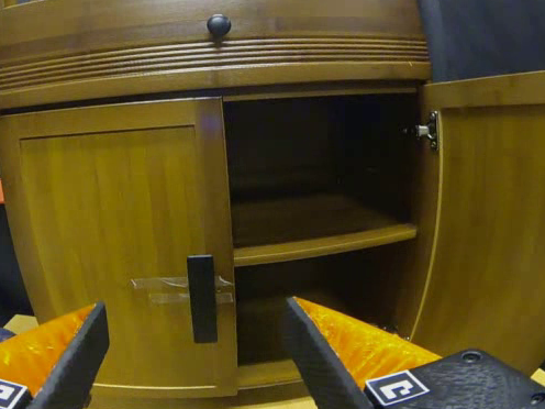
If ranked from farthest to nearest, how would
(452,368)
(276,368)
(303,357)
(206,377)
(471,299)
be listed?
(276,368)
(206,377)
(471,299)
(303,357)
(452,368)

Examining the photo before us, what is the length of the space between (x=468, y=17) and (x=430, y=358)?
3.849ft

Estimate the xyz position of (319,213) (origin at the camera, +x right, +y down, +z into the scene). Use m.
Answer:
(0.075, 0.018, 0.554)

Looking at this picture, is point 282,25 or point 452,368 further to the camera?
point 282,25

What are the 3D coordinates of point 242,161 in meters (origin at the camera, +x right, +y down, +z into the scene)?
(-0.059, -0.098, 0.691)

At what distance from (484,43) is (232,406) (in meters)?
1.20

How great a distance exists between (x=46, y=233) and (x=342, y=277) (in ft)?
1.93

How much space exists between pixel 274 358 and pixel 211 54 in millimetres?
535

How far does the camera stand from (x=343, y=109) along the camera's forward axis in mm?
637

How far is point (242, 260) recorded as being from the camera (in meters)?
0.40

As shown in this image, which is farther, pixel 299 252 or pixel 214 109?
pixel 299 252

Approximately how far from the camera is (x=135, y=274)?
0.37 m

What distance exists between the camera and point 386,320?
54.4cm

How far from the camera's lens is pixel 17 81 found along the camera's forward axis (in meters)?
0.28

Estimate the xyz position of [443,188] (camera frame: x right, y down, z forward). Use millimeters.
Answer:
(206, -14, 387)

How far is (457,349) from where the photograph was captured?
0.36 metres

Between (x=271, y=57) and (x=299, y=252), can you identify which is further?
(x=299, y=252)

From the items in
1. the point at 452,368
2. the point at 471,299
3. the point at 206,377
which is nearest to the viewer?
the point at 452,368

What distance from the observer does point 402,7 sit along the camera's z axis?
350 mm

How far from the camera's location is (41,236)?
337 mm

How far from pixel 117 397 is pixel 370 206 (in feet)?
1.92

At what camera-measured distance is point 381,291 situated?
563 millimetres

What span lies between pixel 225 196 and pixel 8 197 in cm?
25.0
